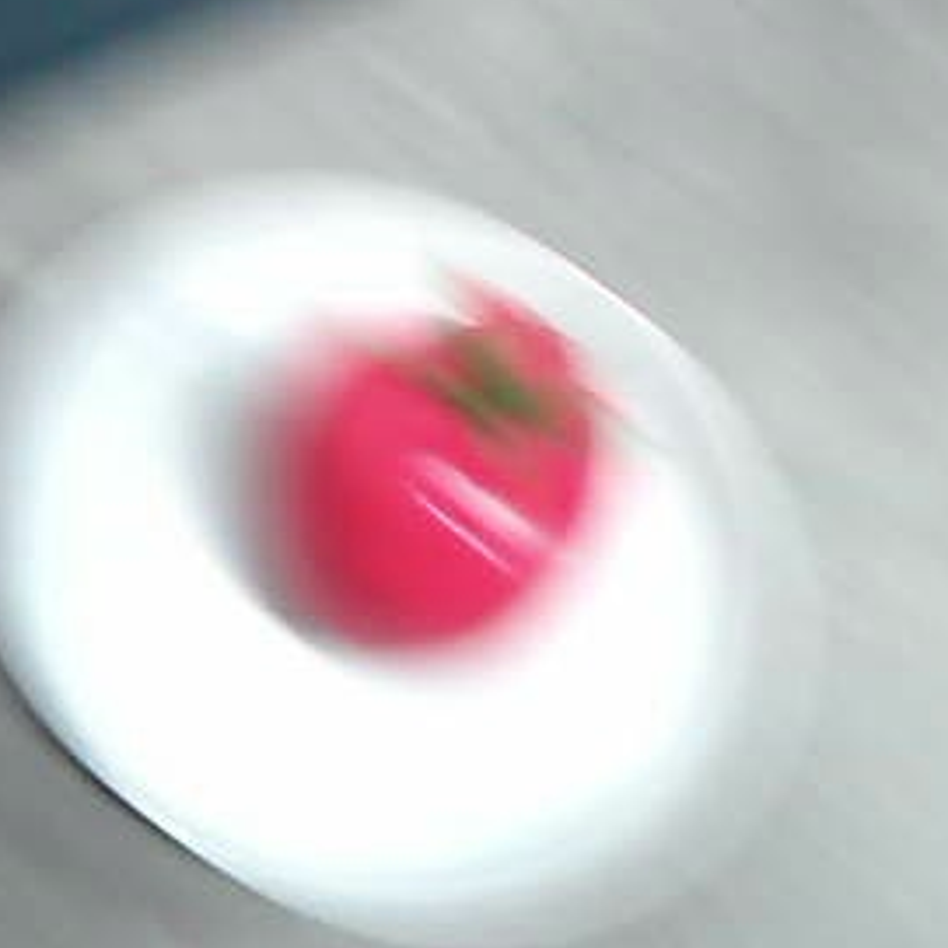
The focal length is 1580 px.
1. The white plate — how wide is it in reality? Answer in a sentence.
I'd put it at 21.1 centimetres.
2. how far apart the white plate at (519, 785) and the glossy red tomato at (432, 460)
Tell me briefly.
Roughly 8.5 centimetres in a straight line.
